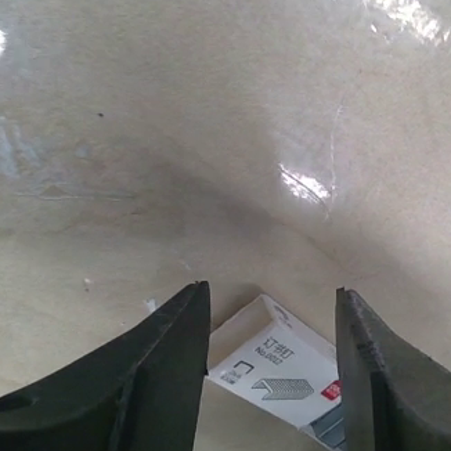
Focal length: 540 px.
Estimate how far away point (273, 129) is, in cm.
16.0
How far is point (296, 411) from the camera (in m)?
0.20
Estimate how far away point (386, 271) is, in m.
0.20
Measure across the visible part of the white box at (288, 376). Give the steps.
Physical size ≈ 3.3 cm
Edges: (268, 411), (314, 332)
Size in pixels = √((314 - 268)² + (411 - 332)²) = 91 px
